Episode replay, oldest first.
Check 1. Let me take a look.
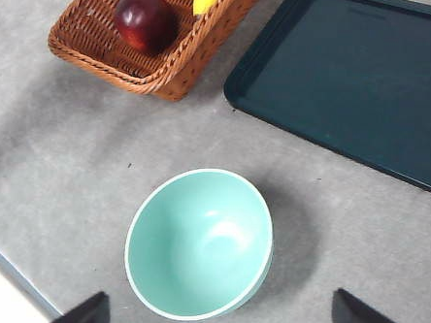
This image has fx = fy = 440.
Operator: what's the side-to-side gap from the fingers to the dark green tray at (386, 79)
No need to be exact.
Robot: 6 inches right.
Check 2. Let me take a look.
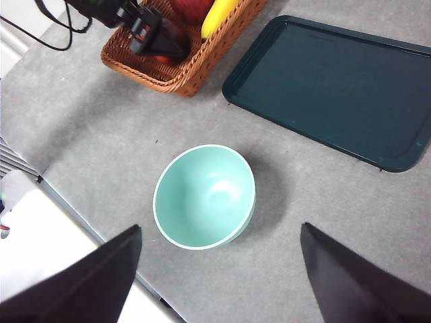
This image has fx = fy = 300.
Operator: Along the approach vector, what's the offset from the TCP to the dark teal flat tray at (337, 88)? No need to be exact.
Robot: Around 11 inches.
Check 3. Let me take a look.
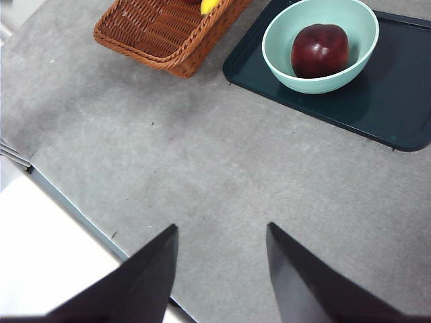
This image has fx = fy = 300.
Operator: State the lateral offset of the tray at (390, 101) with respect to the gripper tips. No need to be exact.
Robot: 7 inches right.
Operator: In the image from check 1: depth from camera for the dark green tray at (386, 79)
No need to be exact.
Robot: Around 15 inches.
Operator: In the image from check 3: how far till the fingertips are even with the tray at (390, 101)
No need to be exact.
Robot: Around 9 inches.
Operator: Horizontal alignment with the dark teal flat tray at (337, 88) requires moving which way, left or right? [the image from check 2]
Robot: Right.
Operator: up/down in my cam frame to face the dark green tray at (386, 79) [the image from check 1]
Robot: Up.
